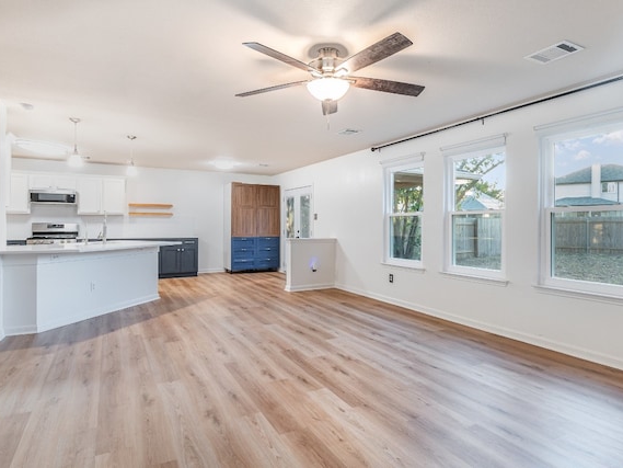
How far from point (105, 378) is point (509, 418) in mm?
2904

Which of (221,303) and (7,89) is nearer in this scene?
(7,89)

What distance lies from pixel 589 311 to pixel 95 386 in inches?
164

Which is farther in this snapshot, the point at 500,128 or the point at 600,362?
the point at 500,128

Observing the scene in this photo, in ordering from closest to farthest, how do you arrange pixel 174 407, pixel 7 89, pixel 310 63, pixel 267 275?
pixel 174 407, pixel 310 63, pixel 7 89, pixel 267 275

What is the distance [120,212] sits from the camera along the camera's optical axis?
26.2ft

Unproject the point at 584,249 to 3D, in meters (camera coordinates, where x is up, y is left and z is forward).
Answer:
(-0.14, -2.57, 3.41)

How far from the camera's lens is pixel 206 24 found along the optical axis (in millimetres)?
2411

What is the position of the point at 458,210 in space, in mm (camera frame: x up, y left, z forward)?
(294, -1884, 4679)

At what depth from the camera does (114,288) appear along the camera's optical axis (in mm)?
5174

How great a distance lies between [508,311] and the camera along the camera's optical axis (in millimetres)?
3957

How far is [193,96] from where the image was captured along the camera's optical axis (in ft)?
12.3

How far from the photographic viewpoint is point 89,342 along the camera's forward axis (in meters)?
3.78

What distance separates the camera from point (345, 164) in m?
6.78

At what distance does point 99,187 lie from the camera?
7742 mm

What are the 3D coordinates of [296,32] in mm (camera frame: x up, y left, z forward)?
(1360, 102, 2492)

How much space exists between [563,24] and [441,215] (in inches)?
107

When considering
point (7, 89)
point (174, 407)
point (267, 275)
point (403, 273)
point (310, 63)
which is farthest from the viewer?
point (267, 275)

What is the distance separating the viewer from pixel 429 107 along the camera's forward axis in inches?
159

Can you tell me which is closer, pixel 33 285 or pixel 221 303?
pixel 33 285

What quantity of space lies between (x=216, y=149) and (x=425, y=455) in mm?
5651

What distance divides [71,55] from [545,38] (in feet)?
11.4

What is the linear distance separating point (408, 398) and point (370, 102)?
287cm
